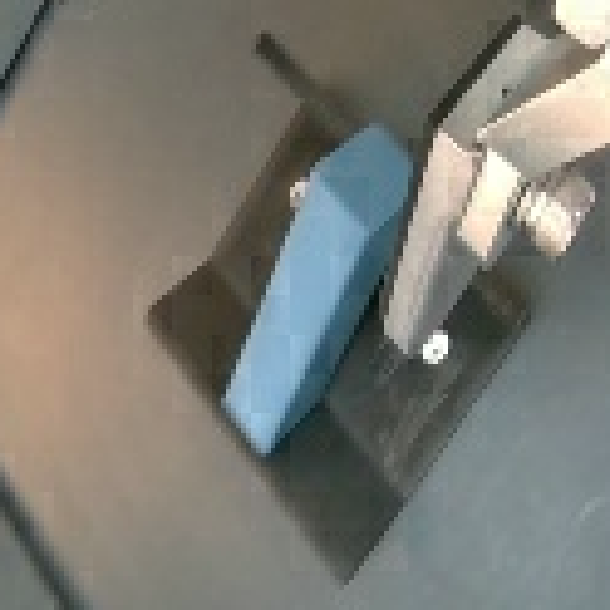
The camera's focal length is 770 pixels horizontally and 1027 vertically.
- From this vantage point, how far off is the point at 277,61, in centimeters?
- It's roughly 28.7 centimeters from the lens.
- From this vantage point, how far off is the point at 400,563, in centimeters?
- It's roughly 33.9 centimeters from the lens.
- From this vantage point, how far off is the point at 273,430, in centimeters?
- It's roughly 30.7 centimeters from the lens.
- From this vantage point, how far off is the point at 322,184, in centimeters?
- It's roughly 25.2 centimeters from the lens.
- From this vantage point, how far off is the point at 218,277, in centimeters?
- It's roughly 35.6 centimeters from the lens.
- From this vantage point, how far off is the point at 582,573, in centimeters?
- It's roughly 32.1 centimeters from the lens.
